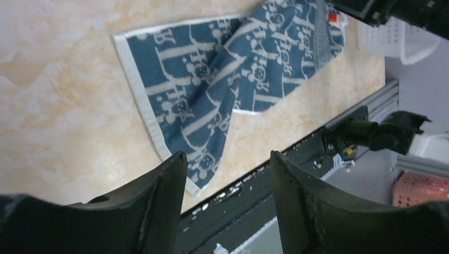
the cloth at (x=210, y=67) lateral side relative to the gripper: Left.
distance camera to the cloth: 32 cm.
